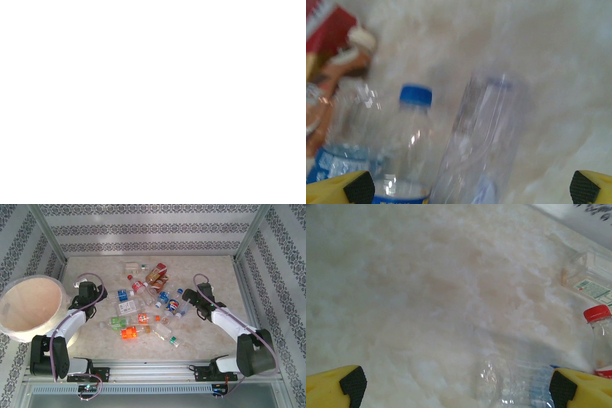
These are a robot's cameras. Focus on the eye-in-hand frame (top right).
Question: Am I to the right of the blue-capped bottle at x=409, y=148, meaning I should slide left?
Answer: yes

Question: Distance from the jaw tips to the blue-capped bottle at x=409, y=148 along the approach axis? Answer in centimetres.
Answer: 9.9

